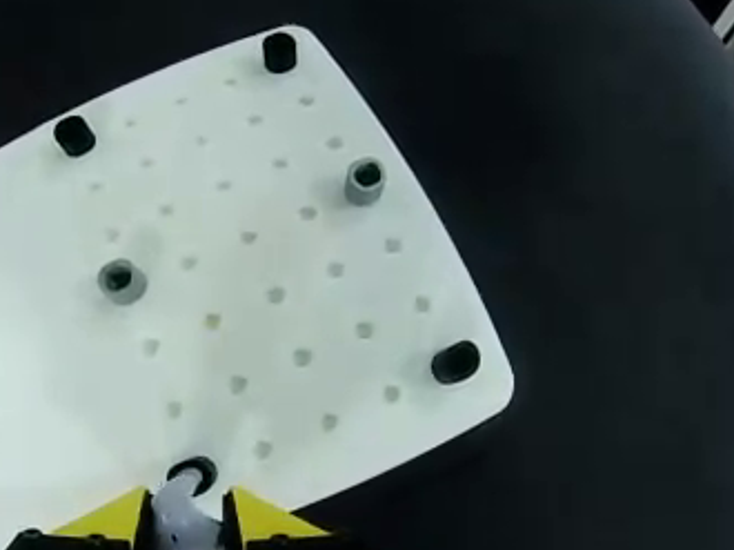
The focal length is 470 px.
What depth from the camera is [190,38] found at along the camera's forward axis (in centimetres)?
17.0

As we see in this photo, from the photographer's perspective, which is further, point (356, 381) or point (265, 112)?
point (265, 112)

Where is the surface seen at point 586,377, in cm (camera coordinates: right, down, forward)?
(8.1, 3.3, 15.4)

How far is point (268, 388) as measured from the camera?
128 mm

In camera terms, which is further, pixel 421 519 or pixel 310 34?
pixel 310 34

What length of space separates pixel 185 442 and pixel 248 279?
0.168ft

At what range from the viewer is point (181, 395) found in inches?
4.84

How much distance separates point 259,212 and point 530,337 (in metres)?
0.10

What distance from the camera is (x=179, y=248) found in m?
0.14

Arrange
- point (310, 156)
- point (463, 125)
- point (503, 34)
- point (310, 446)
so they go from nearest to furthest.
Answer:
point (310, 446) < point (310, 156) < point (463, 125) < point (503, 34)

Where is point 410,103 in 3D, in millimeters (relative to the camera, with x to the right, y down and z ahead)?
(20, -65, 174)

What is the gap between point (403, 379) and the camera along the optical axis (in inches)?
5.36

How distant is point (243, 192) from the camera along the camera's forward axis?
0.475 ft

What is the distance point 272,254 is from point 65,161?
3.26 inches

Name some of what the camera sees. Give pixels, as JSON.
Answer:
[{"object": "small white earbud", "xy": [187, 526]}]

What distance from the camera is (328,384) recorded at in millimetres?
132

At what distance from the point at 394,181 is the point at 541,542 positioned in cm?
13.0

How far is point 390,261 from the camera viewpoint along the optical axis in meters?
0.15
